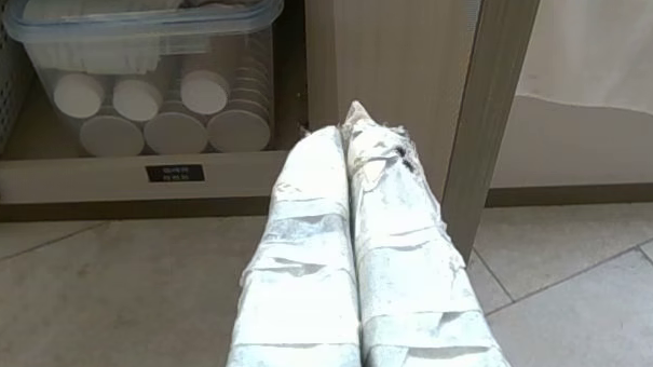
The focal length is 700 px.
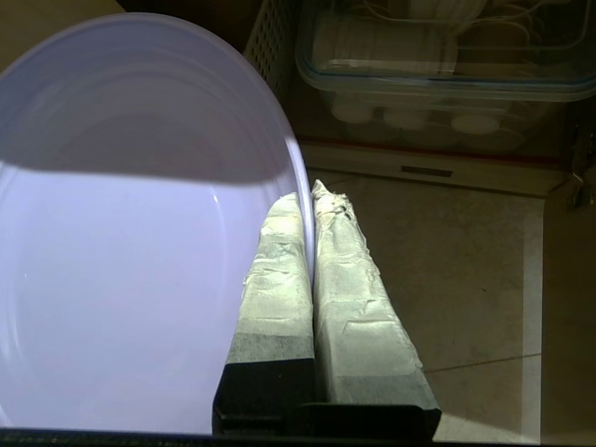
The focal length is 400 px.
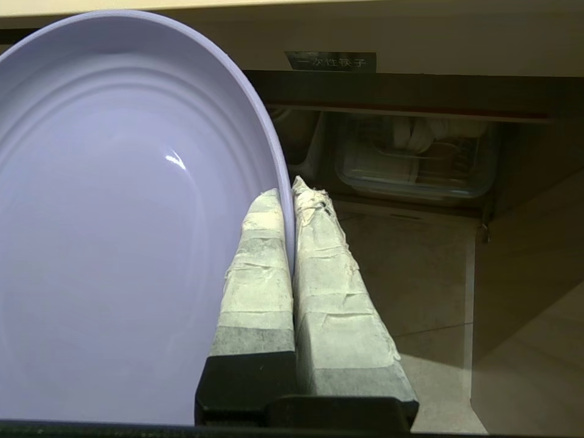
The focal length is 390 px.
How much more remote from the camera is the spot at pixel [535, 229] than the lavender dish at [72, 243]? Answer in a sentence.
Compared with the lavender dish at [72, 243], the spot at pixel [535, 229] is farther from the lens by 425 millimeters.

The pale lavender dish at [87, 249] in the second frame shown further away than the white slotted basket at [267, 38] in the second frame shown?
no

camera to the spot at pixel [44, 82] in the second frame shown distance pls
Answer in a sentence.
Seen from the camera, the spot at pixel [44, 82] in the second frame shown lies at a depth of 171 millimeters.

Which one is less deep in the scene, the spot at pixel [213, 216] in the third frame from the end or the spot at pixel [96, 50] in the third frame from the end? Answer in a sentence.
The nearer to the camera, of the spot at pixel [213, 216] in the third frame from the end and the spot at pixel [96, 50] in the third frame from the end, is the spot at pixel [96, 50] in the third frame from the end.

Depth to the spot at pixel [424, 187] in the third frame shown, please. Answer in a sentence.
The distance from the camera to the spot at pixel [424, 187] in the third frame shown is 771 millimeters.

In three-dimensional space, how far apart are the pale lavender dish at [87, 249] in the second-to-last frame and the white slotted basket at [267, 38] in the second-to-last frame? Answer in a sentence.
The vector from the pale lavender dish at [87, 249] in the second-to-last frame to the white slotted basket at [267, 38] in the second-to-last frame has a length of 409 millimeters.

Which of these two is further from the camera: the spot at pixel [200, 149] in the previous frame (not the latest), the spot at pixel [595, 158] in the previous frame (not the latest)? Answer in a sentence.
Comparing the spot at pixel [200, 149] in the previous frame (not the latest) with the spot at pixel [595, 158] in the previous frame (not the latest), the object at greater depth is the spot at pixel [595, 158] in the previous frame (not the latest).

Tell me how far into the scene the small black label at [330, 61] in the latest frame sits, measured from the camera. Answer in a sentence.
The small black label at [330, 61] in the latest frame has a depth from the camera of 281 millimeters.

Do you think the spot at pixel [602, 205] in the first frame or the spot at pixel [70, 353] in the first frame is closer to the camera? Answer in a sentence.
Of the spot at pixel [602, 205] in the first frame and the spot at pixel [70, 353] in the first frame, the one in front from the camera's view is the spot at pixel [70, 353] in the first frame.

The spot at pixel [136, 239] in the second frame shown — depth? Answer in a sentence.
The spot at pixel [136, 239] in the second frame shown has a depth from the camera of 172 millimeters.

